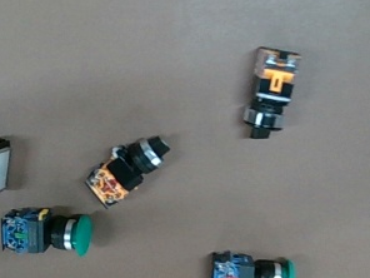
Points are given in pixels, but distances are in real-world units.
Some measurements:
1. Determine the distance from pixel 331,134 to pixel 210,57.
roughly 13.1 cm
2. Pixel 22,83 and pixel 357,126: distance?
About 30.6 cm, straight-line.
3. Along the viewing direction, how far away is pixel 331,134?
I'd say 44.8 cm.
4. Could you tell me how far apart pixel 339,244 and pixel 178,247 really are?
Straight line: 15.9 cm.
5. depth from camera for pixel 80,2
It's 42.6 cm away.
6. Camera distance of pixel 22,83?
Roughly 43.8 cm.
